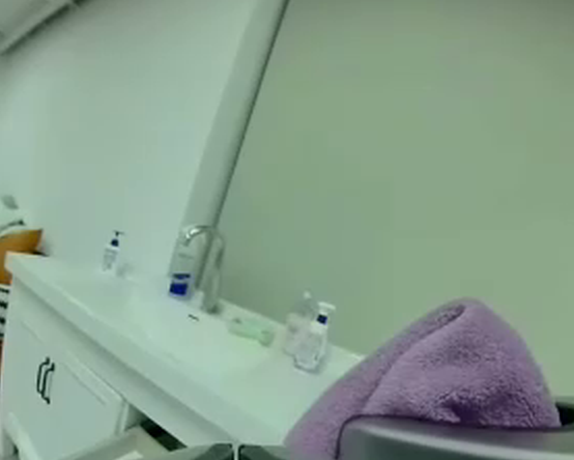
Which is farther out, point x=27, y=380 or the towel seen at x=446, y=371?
point x=27, y=380
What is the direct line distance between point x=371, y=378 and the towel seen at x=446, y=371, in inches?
about 1.1 in
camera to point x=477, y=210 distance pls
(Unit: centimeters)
about 92.7 cm
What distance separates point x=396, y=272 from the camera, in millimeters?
about 974 mm
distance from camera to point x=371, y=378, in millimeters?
about 115 mm
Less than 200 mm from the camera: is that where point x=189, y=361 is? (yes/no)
no
